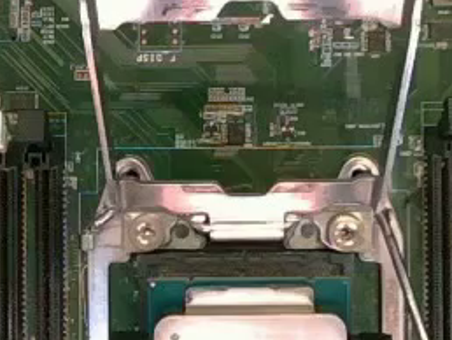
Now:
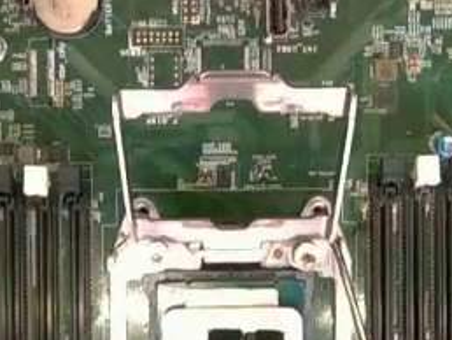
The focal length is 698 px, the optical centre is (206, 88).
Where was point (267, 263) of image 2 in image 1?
[292, 242]
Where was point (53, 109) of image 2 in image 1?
[17, 44]
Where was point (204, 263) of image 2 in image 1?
[209, 241]
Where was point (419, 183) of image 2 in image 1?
out of view
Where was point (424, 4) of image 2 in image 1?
out of view
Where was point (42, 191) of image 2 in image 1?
out of view
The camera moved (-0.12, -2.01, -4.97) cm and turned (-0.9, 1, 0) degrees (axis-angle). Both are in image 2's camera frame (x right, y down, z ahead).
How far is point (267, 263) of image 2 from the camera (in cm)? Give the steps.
In image 1: (292, 242)
Lens distortion: small
Without the rotation = (292, 242) rotated by (0.9, -1, 0) degrees = (279, 230)
Parallax in y = 230 - 263 = -33 px
Pixels from centre = 230 - 88 = 142 px
Depth = (focal length * move down - pixels from centre * move ahead) / parallax = (698 * (-2.01) - 142 * (-4.97)) / (-33) = (-1402.98 - (-705.74)) / (-33) = -697.24 / (-33) = 21.1 cm
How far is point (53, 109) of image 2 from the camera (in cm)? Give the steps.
In image 1: (17, 44)
Lens distortion: small
Without the rotation = (17, 44) rotated by (0.9, -1, 0) degrees = (4, 33)
Parallax in y = 33 - 109 = -76 px
Pixels from centre = 33 - 88 = -55 px
Depth = (focal length * move down - pixels from centre * move ahead) / parallax = (698 * (-2.01) - (-55) * (-4.97)) / (-76) = (-1402.98 - 273.35) / (-76) = -1676.33 / (-76) = 22.1 cm
